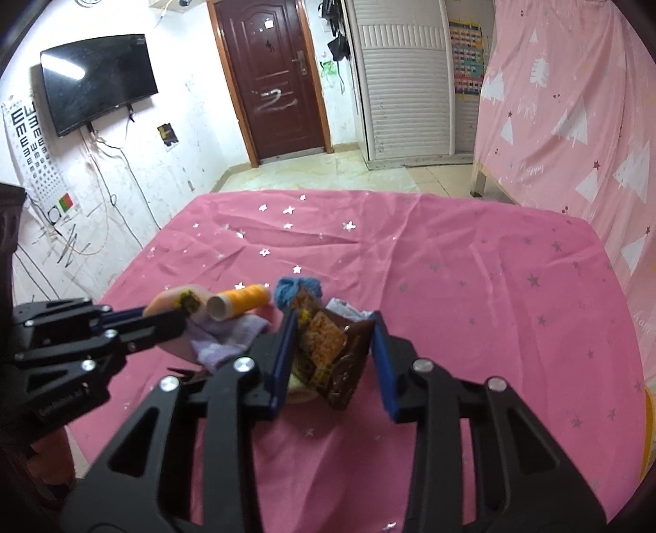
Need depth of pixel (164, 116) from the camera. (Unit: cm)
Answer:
139.7
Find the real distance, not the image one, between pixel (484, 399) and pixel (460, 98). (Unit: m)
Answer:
2.279
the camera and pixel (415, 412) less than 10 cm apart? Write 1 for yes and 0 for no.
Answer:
1
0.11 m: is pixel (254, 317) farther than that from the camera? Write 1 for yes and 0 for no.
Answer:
1
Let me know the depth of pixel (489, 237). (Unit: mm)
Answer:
201
